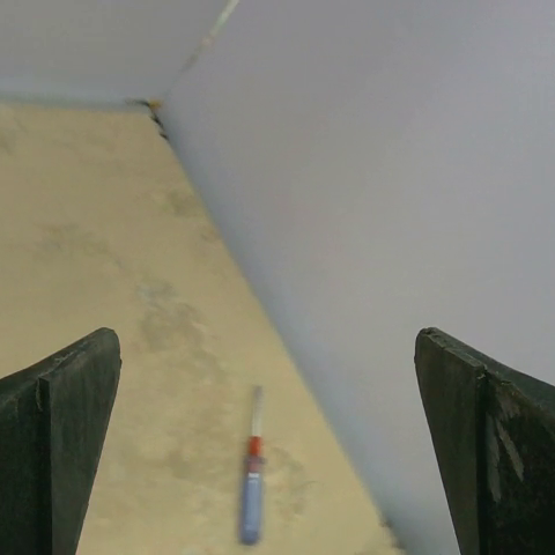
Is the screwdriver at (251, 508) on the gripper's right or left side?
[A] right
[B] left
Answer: [B] left
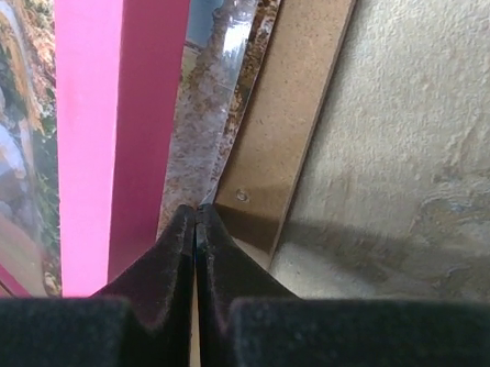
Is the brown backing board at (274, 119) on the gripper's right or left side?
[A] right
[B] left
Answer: [A] right
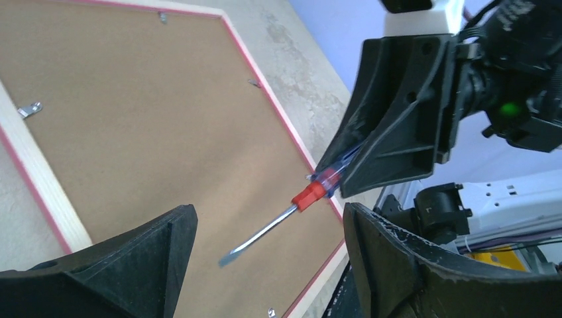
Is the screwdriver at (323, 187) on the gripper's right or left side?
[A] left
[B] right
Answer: [B] right
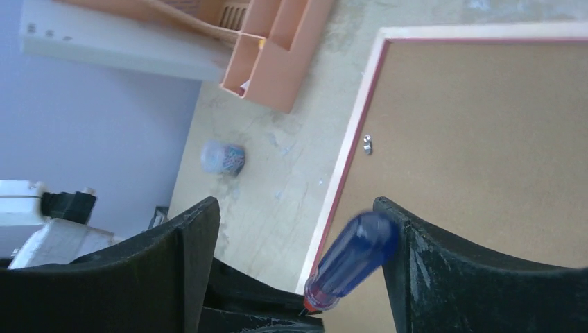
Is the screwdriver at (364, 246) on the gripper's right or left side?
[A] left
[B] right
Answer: [B] right
